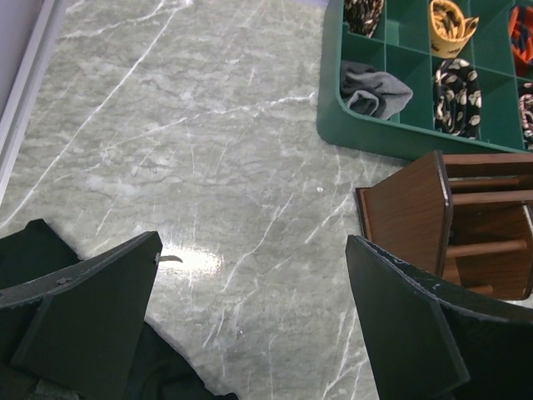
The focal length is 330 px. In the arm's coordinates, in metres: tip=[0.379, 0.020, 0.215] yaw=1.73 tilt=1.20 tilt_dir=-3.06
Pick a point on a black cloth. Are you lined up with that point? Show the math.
Black cloth: pixel (33, 251)
Where the gripper would land, going straight down: (220, 277)
Offset right in the picture ≈ -0.167 m
Offset up in the picture ≈ 0.014 m
Picture right, in the arm's axes = (cos(yaw), sin(yaw)) = (cos(1.73), sin(1.73)) = (-0.159, 0.987)
Picture up, in the arm's axes = (-sin(yaw), cos(yaw)) = (-0.987, -0.159)
Move = offset right × picture right + offset up × picture up = -0.167 × (-0.159, 0.987) + 0.014 × (-0.987, -0.159) = (0.013, -0.167) m
Target = tip + move = (0.379, 0.020) + (0.013, -0.167) = (0.392, -0.147) m
Length of the move = √(0.013² + (-0.167)²) = 0.168 m
Lined up (within 0.02 m)? 0.168 ≥ 0.02, so no
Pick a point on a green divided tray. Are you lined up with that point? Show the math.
Green divided tray: pixel (391, 137)
Where the gripper would land, going straight down: (220, 277)
Offset right in the picture ≈ 0.174 m
Offset up in the picture ≈ 0.150 m
Picture right, in the arm's axes = (cos(yaw), sin(yaw)) = (cos(1.73), sin(1.73)) = (-0.159, 0.987)
Picture up, in the arm's axes = (-sin(yaw), cos(yaw)) = (-0.987, -0.159)
Move = offset right × picture right + offset up × picture up = 0.174 × (-0.159, 0.987) + 0.150 × (-0.987, -0.159) = (-0.176, 0.148) m
Target = tip + move = (0.379, 0.020) + (-0.176, 0.148) = (0.203, 0.168) m
Length of the move = √((-0.176)² + 0.148²) = 0.230 m
Lined up (within 0.02 m)? 0.230 ≥ 0.02, so no
